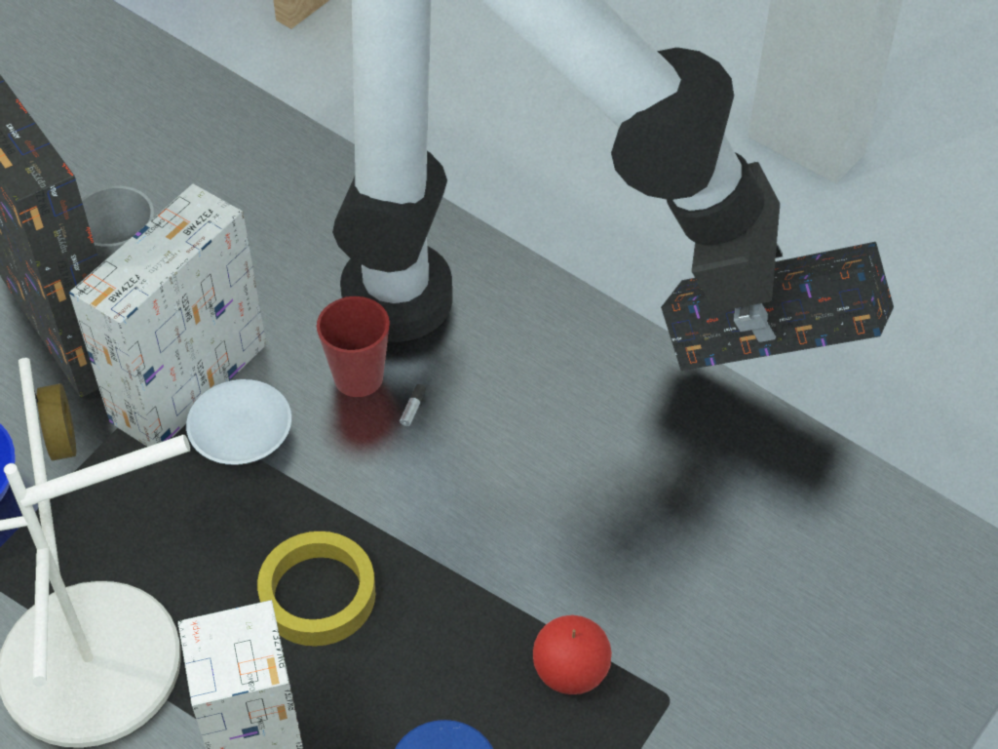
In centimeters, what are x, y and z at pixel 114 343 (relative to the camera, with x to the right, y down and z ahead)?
(-33.0, -2.6, 142.0)

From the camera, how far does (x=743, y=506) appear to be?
4.914 ft

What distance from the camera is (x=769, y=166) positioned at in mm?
2644

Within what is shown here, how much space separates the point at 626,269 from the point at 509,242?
0.836 m

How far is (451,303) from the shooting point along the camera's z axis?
5.364 ft

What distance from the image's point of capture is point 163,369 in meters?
1.474

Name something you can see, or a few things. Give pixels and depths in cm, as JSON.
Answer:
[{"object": "battery", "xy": [412, 405], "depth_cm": 155.4}, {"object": "bowl", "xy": [239, 421], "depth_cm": 155.0}]

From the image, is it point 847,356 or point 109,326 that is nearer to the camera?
point 109,326

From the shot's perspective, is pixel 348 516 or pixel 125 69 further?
pixel 125 69

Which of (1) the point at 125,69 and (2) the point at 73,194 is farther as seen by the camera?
(1) the point at 125,69

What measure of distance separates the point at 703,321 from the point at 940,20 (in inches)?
62.12

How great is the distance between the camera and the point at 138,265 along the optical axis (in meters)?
1.421

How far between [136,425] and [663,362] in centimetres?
50.1

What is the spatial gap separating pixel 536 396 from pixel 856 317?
31.3 cm

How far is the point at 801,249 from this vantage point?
2536 millimetres

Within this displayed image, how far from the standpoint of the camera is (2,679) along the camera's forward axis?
1.376 metres

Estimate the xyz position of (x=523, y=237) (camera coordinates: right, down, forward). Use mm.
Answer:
(38, -211, 2549)

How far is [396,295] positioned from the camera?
62.60 inches
